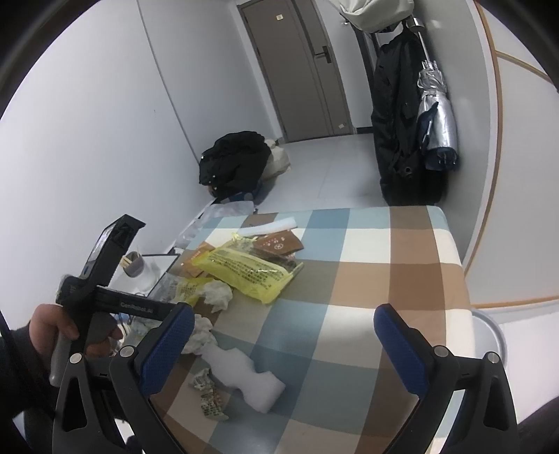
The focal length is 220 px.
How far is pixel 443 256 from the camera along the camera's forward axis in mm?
203

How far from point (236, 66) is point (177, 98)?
0.984m

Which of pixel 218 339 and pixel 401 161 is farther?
pixel 401 161

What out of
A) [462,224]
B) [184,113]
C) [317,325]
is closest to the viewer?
[317,325]

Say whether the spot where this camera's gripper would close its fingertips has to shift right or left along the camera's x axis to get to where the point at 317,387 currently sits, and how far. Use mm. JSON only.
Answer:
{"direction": "right", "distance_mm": 26}

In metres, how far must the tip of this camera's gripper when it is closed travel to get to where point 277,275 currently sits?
0.120

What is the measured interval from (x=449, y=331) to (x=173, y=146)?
1.432 m

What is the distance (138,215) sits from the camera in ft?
3.028

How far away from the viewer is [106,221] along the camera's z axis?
755 millimetres

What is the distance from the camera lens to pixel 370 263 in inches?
9.38

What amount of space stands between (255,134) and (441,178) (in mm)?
1199

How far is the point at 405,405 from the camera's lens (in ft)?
0.373

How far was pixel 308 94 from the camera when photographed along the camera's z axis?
1.964 meters

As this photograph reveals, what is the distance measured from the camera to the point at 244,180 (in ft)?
3.820

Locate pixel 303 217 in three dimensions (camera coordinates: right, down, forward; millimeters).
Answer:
(29, -39, 346)

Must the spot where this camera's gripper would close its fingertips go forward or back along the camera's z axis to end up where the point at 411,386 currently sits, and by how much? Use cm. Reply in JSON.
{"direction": "back", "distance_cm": 7.1}

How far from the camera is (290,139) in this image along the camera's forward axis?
2424mm

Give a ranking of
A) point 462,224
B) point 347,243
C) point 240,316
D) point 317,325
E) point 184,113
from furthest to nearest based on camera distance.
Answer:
point 184,113
point 462,224
point 347,243
point 240,316
point 317,325

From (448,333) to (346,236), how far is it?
0.183m

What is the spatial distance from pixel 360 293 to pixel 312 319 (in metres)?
0.057

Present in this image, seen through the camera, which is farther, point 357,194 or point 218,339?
point 357,194

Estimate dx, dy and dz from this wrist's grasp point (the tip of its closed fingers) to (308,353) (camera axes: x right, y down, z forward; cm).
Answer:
(2.1, 6.8, 5.3)

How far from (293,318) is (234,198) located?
1.207 meters

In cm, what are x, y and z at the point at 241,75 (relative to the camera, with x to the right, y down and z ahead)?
(-44.1, -169.9, 167.8)

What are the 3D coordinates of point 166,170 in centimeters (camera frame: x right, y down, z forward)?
(-69.3, -41.6, 107.1)

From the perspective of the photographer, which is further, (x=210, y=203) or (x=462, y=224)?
(x=210, y=203)

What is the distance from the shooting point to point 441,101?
0.807ft
